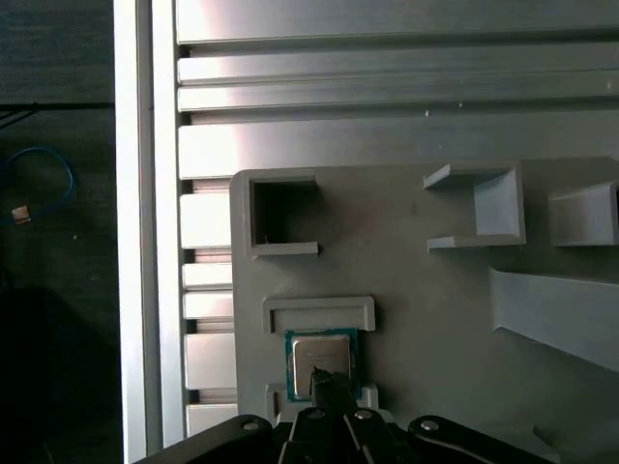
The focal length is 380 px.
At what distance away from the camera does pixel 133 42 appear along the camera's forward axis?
0.727 ft

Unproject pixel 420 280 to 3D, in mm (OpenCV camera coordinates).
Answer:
(61, 24, 210)

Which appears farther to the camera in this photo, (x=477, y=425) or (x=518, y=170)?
(x=477, y=425)

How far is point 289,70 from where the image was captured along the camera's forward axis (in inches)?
8.72

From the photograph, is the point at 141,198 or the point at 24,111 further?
the point at 24,111

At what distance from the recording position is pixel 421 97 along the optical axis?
220 millimetres

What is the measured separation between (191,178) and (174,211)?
21mm

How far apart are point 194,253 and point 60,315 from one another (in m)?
1.103

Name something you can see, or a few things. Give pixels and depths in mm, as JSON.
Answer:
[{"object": "tray", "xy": [435, 290], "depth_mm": 210}, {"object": "cpu", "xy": [315, 354], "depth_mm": 195}]

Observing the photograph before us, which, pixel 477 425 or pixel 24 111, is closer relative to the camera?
pixel 477 425

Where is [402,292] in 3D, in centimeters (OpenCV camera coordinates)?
(5.1, 3.1, 21.0)

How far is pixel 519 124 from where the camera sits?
218 mm

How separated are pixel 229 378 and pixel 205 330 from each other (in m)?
0.031

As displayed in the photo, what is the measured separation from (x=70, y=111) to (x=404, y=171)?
1226 millimetres

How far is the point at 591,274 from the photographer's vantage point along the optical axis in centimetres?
21.0

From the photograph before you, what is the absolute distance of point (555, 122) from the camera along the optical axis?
21.8cm

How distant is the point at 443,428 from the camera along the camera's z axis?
0.103 m

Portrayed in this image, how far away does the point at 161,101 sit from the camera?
0.727 feet
